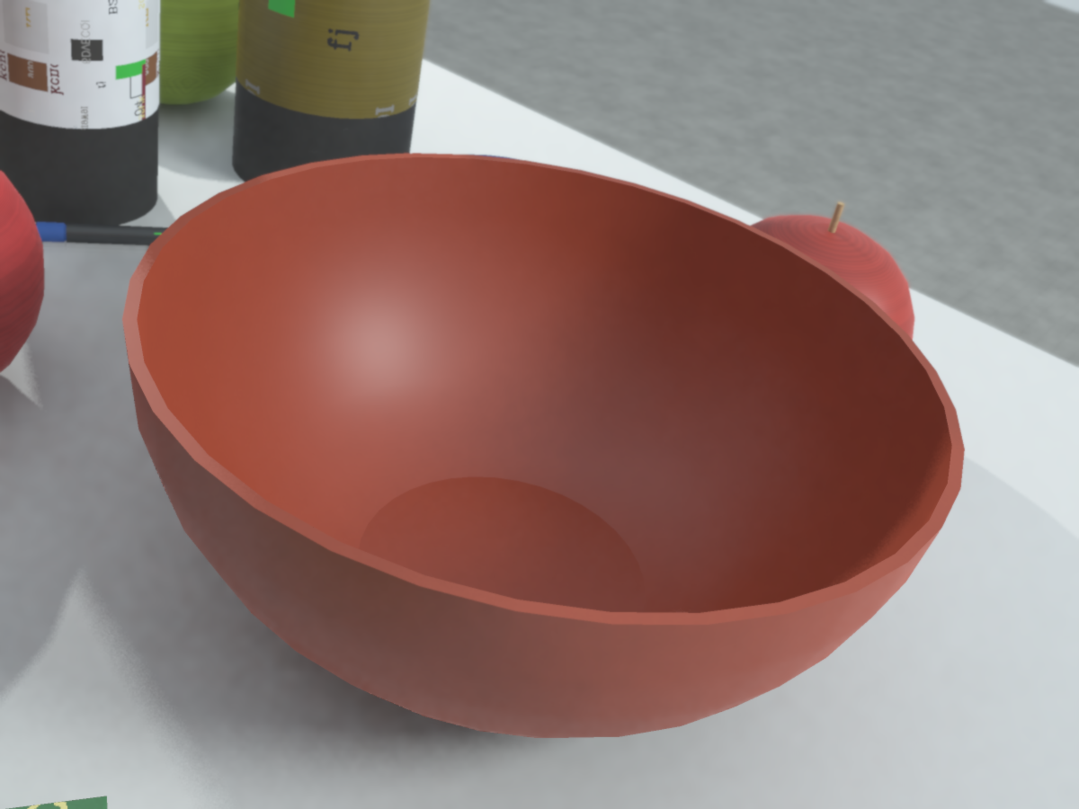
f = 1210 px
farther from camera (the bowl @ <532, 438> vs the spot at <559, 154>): spot at <559, 154>
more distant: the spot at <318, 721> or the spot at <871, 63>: spot at <871, 63>
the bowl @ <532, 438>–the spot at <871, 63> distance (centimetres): 311.7
